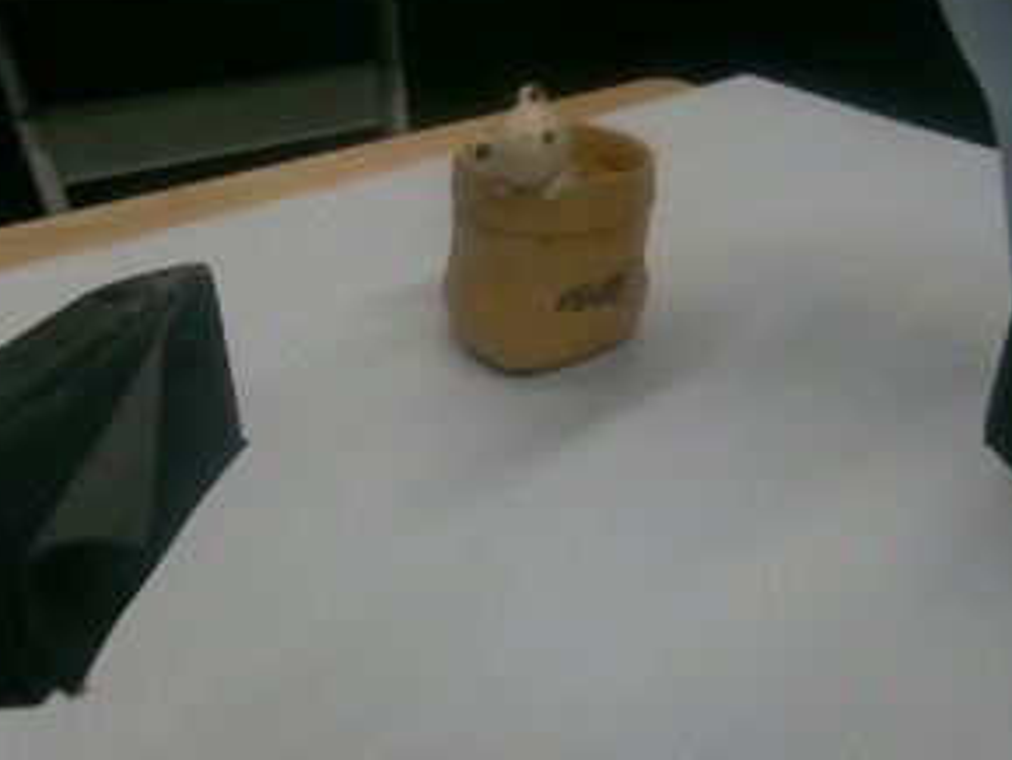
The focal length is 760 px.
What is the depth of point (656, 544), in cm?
23.0
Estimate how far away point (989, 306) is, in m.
0.359
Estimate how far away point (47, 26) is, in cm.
136.0
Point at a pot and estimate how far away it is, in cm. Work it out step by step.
Pixel: (551, 250)
Endpoints: (537, 371), (559, 113)
Span in the image = √((559 - 537)² + (371 - 113)²) = 259 px
Actual span ≈ 9.7 cm
Depth = focal length · actual span / span in the image = 760 · 9.7 / 259 = 28.5 cm
